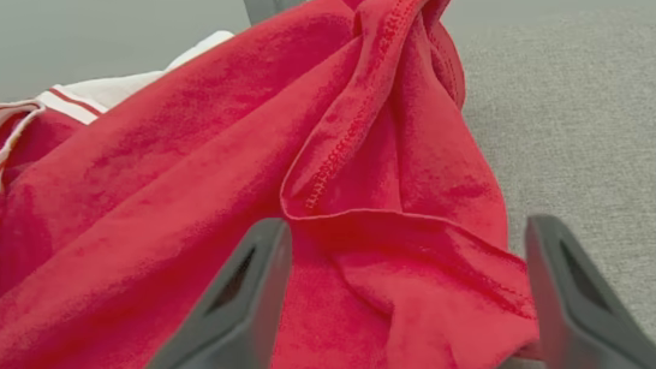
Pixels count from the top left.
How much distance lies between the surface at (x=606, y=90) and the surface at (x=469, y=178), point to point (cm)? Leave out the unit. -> 12.7
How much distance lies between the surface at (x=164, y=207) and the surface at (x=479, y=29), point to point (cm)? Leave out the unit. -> 25.8
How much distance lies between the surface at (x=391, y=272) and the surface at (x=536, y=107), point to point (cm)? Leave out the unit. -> 14.8
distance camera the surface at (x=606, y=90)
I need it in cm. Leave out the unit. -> 29.5
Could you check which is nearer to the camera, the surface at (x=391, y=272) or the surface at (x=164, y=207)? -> surface at (x=391, y=272)
